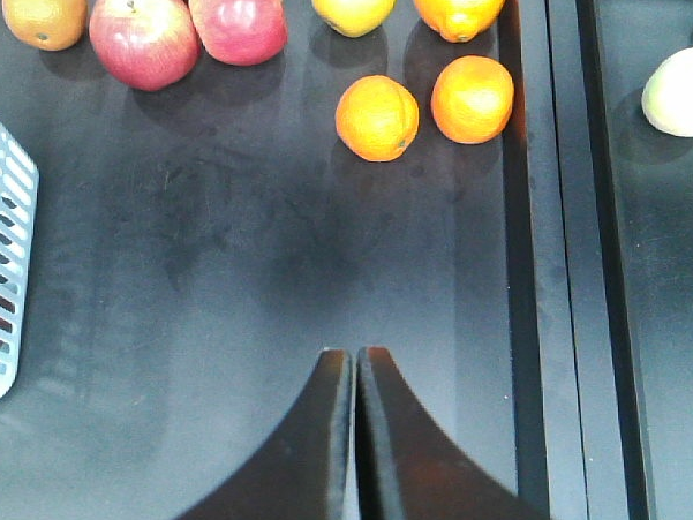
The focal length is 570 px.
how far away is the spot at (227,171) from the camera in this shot 54.4 cm
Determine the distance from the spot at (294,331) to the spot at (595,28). 39.2 cm
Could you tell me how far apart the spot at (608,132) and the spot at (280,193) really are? 29.3 cm
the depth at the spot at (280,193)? 53.4 cm
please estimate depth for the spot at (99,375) 47.7 cm
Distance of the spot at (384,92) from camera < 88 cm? Yes
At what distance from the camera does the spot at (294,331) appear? 48.8 cm
